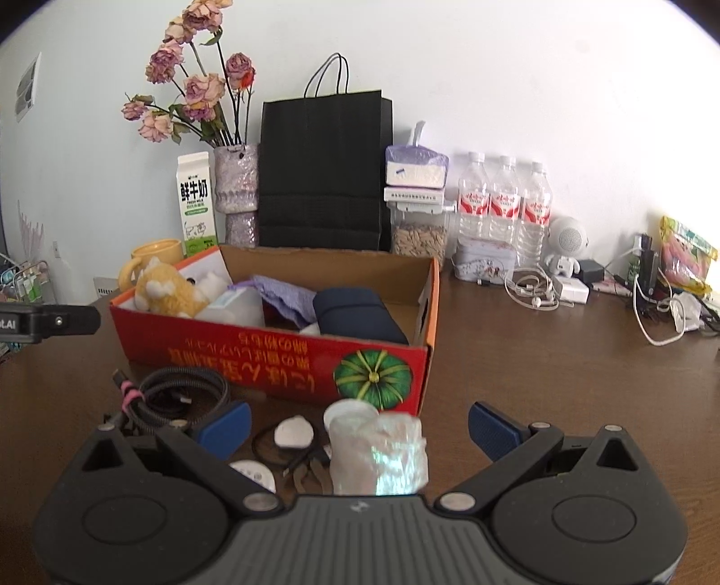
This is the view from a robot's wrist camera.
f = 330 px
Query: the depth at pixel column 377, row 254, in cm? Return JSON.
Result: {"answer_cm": 43.6}
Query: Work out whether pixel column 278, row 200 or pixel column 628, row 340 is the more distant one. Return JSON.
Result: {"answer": "pixel column 278, row 200"}
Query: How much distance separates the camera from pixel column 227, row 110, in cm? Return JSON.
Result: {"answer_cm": 59.8}
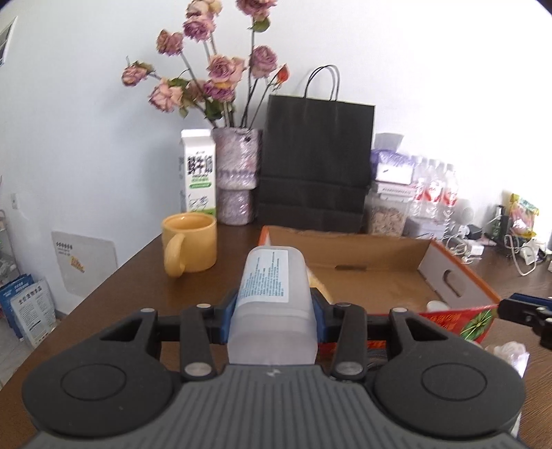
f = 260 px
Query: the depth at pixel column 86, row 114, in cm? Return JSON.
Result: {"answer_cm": 67.5}
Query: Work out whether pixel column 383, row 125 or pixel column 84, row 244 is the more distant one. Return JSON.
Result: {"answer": "pixel column 84, row 244"}
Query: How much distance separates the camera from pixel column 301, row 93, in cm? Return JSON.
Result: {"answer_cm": 62.2}
